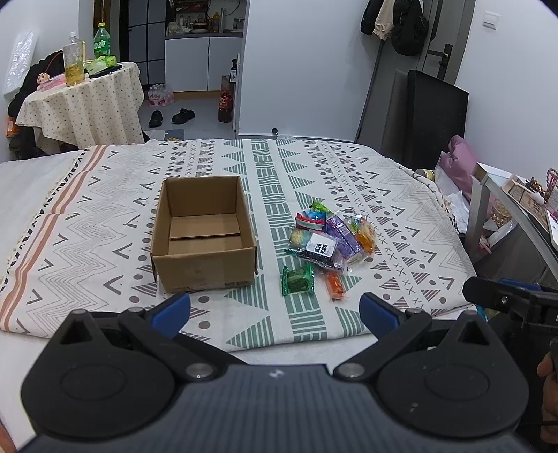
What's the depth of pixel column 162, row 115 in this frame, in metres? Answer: 2.093 metres
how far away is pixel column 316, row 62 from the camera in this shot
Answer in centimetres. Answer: 142.5 centimetres
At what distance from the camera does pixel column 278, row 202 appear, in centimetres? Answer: 61.2 centimetres
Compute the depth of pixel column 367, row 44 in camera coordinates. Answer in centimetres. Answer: 133.7 centimetres
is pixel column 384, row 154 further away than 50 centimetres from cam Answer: Yes
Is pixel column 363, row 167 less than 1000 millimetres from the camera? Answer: Yes
